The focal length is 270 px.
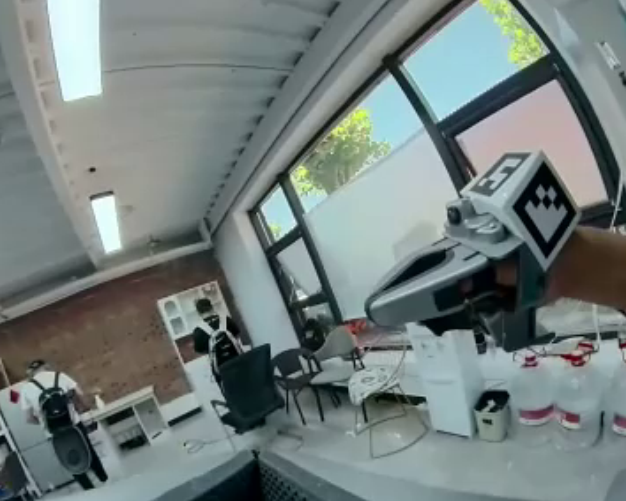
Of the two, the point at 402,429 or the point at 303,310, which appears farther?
the point at 303,310

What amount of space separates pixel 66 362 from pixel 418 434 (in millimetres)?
4841

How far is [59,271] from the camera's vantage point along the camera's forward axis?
3.125 metres

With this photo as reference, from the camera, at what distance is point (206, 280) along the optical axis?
4.629 m

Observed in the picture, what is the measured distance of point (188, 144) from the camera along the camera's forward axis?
2584 mm

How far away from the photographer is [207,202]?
4041 mm

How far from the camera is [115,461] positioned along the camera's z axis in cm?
229.2

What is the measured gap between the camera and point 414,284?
220mm

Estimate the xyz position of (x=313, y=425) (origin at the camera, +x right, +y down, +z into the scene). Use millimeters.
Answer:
(74, 1797, 2410)

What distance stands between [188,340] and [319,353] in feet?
8.116

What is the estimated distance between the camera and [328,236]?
3298 millimetres

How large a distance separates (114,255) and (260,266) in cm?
253.5

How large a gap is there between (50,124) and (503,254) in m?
2.480

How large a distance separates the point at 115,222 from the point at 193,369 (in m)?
2.595

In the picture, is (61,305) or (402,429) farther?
(61,305)

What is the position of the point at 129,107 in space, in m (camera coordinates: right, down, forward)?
(-1.329, -1.203, 1.753)

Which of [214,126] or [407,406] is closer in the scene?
[407,406]

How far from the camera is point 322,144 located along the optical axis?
9.877ft

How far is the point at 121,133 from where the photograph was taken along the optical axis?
1.916 m

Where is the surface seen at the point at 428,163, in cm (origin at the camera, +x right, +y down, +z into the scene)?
(96.1, -73.5, 225.9)

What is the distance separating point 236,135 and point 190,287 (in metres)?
2.797
